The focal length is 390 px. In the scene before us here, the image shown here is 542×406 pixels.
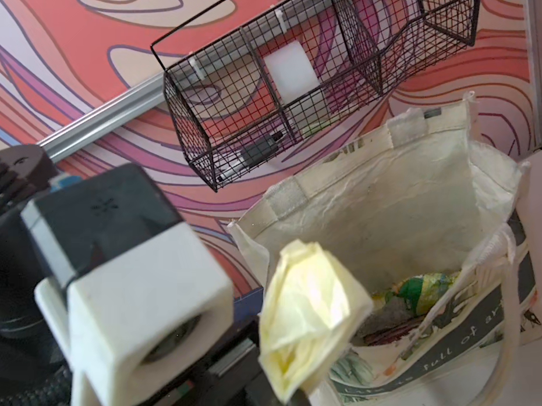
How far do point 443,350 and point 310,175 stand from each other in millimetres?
209

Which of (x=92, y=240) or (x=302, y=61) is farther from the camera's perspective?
(x=302, y=61)

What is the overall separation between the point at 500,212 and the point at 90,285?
34.5 cm

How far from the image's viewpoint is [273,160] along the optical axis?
64.9 cm

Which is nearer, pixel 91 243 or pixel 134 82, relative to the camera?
pixel 91 243

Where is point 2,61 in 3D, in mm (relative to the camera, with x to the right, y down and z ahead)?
(-348, -175, 517)

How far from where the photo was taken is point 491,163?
0.327 m

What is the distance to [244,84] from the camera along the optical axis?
56.6cm

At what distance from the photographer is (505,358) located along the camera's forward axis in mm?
334

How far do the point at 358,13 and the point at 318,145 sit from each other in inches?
7.89

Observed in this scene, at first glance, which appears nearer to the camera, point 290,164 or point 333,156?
point 333,156

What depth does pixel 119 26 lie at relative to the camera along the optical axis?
20.35 inches

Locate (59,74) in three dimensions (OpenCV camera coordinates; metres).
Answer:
(-0.284, -0.164, 0.534)

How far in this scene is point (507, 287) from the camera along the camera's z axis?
0.997ft

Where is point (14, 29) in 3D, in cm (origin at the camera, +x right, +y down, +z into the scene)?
(-32.3, -20.7, 50.1)

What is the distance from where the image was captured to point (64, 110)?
1.831ft

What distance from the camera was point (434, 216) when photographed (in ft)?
1.568

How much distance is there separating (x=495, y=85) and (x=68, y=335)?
73.4cm

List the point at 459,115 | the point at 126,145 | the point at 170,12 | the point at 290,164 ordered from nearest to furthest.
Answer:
the point at 459,115
the point at 170,12
the point at 126,145
the point at 290,164

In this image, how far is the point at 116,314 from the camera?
81mm

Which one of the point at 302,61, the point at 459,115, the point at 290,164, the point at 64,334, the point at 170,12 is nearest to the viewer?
the point at 64,334

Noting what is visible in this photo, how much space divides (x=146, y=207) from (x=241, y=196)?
0.573 meters

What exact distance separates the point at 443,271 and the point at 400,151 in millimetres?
187
